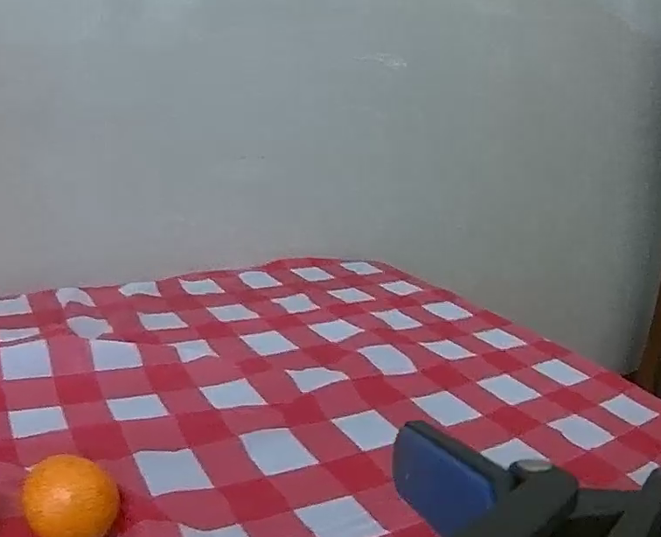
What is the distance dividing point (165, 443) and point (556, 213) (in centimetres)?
68.7

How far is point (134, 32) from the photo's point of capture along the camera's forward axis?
0.51m

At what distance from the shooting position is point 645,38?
0.90m

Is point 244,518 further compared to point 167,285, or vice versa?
point 167,285

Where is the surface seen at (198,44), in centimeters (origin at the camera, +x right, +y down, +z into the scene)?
(-11.0, -19.7, 53.8)

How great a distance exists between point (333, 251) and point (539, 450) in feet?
1.21

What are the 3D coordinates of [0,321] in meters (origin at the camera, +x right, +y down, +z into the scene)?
(-0.240, 0.039, 0.433)

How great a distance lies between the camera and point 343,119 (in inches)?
25.09

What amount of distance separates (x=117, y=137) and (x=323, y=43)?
0.22m

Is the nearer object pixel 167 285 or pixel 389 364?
pixel 389 364

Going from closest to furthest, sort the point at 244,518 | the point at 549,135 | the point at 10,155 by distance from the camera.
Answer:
the point at 244,518 → the point at 10,155 → the point at 549,135

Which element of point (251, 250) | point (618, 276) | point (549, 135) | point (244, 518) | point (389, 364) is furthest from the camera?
point (618, 276)

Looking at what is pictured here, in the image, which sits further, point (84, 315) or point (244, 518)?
point (84, 315)

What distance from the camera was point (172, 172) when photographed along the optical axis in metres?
0.56

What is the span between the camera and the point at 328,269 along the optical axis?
62.6cm

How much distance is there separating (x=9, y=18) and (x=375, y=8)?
1.165ft

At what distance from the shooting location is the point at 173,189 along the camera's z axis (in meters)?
0.56

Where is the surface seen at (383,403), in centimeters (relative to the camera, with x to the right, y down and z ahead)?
(3.3, 7.9, 38.2)

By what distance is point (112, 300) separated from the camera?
19.48 inches

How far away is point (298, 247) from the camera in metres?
0.65

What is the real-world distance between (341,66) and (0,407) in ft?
1.48

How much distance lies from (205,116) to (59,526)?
1.356 feet

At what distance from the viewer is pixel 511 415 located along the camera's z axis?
376 millimetres
